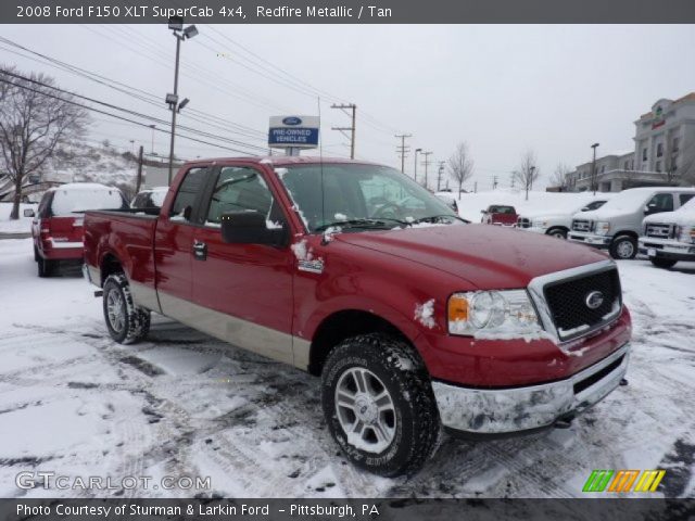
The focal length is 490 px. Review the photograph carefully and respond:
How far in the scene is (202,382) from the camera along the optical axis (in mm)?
4258

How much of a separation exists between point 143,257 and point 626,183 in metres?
61.8

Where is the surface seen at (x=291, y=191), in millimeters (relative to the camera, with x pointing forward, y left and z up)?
(3496, 402, 496)

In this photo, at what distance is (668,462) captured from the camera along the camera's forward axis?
3027 mm

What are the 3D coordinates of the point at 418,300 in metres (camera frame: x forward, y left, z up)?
(2.54, -0.37, -0.21)

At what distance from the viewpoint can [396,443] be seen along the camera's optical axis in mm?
2664

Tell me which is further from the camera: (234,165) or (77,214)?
(77,214)

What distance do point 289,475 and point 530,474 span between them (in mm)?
1432

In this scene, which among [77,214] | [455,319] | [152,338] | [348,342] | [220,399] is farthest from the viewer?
[77,214]

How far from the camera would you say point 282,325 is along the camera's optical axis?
11.0 ft

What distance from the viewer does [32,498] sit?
8.64 feet

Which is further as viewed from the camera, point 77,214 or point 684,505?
point 77,214

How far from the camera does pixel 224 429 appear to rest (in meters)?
3.41

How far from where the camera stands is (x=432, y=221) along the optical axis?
12.3 ft

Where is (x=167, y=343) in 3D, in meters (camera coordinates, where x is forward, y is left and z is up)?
(5.43, 2.01, -0.93)

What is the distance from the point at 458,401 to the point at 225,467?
149 centimetres

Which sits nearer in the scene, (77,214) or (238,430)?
(238,430)

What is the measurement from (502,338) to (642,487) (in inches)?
52.5

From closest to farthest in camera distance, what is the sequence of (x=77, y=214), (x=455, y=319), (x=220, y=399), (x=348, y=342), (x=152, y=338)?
(x=455, y=319), (x=348, y=342), (x=220, y=399), (x=152, y=338), (x=77, y=214)

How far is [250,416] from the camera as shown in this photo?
3.61 meters

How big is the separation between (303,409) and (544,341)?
1.99 m

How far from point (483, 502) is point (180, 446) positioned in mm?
1906

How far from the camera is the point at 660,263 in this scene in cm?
1170
